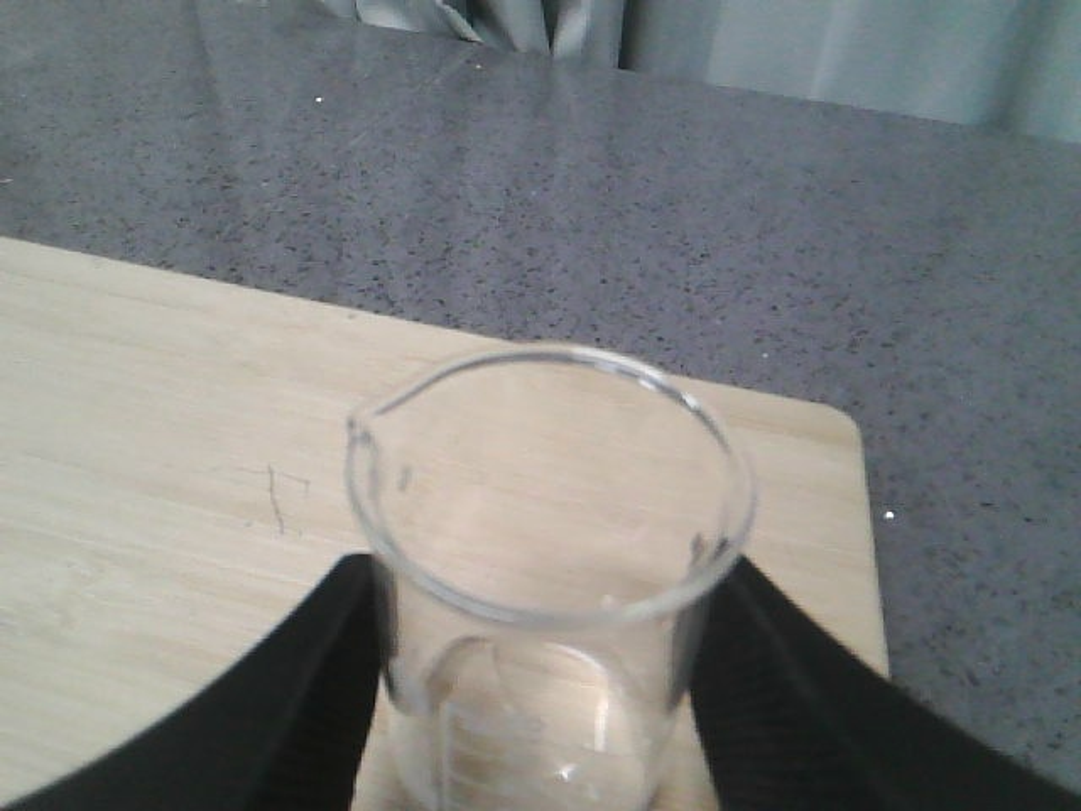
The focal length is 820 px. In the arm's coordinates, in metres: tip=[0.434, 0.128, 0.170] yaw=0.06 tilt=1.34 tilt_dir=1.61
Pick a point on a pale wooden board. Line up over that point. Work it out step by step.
Pale wooden board: pixel (174, 406)
Going straight down, the gripper lands at: (549, 654)
Gap right in the picture ≈ -0.083 m
Gap up in the picture ≈ 0.077 m
Picture right, in the arm's axes = (cos(yaw), sin(yaw)) = (cos(0.06), sin(0.06)) = (0.998, 0.060)
Picture up, in the arm's axes = (-sin(yaw), cos(yaw)) = (-0.060, 0.998)
Move = gap right × picture right + gap up × picture up = -0.083 × (0.998, 0.060) + 0.077 × (-0.060, 0.998) = (-0.087, 0.072) m
Goal = tip + move = (0.434, 0.128) + (-0.087, 0.072) = (0.347, 0.200) m
Length of the move = √((-0.087)² + 0.072²) = 0.113 m
Lined up already (within 0.02 m)? 0.113 ≥ 0.02, so no
